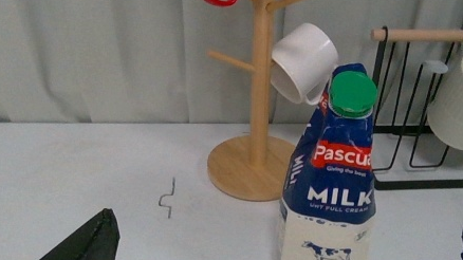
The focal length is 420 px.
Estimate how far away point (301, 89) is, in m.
0.467
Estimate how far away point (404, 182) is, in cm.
51.3
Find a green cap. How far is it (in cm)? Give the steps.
Location: (353, 92)
Endpoints: (329, 94), (376, 94)
Size in pixels = 376 - 329 = 47 px
Real size ≈ 3.0 cm
Depth = focal length × real size / size in pixels = 420 × 3.0 / 47 = 26.8 cm
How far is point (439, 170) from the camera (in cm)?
53.7
